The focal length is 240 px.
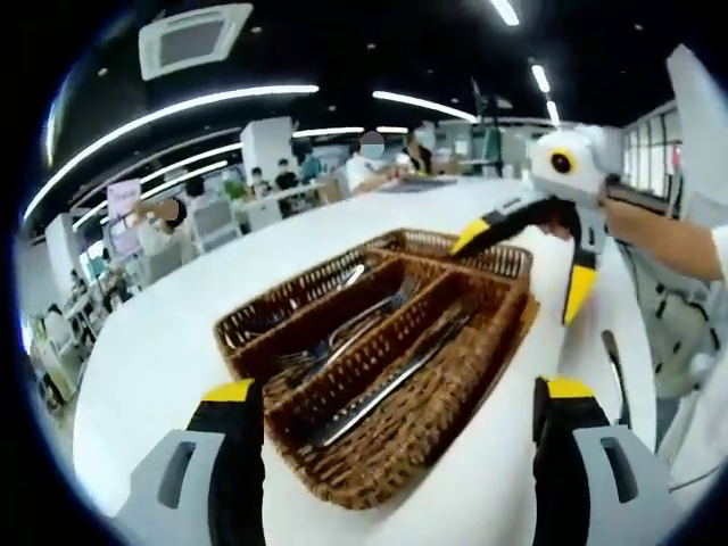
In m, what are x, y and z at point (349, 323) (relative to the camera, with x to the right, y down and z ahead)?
(-0.042, 0.049, 0.270)

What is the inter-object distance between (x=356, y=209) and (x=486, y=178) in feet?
3.816

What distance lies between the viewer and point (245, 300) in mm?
376

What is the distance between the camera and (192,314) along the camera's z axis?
357 mm

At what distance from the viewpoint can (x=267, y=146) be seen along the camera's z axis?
10.678ft

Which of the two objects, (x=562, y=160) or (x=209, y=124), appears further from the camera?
(x=209, y=124)

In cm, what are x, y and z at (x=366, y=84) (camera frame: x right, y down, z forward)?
(-34.7, -337.2, 314.5)

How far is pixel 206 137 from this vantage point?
2.844 metres

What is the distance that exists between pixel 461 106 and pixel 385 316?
5386mm

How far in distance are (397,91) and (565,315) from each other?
483.8 cm

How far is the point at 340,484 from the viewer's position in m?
0.120

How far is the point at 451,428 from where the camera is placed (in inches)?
5.99

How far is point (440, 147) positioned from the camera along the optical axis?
469.3 cm

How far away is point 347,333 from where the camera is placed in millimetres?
265

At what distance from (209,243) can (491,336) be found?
2241 mm

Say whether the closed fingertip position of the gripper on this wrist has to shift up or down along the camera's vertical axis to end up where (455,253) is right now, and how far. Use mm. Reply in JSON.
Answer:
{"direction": "up", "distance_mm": 76}

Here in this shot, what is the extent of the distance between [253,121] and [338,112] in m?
1.629

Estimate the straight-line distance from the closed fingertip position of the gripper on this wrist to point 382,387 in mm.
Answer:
82

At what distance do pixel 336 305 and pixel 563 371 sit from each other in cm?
25.3

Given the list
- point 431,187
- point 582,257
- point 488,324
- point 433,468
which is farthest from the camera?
point 431,187

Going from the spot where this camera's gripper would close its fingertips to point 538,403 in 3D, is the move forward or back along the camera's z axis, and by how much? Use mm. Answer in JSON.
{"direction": "back", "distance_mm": 45}

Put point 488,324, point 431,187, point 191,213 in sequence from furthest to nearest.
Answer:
point 191,213 → point 431,187 → point 488,324

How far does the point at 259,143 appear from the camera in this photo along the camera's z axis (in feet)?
10.352

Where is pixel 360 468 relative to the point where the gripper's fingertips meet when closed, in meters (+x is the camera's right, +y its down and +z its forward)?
(-0.016, 0.082, 0.007)

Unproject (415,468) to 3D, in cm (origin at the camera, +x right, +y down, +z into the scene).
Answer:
(1.9, 12.7, 12.6)

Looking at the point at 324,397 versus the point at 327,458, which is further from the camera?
the point at 324,397

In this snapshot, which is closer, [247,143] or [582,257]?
[582,257]
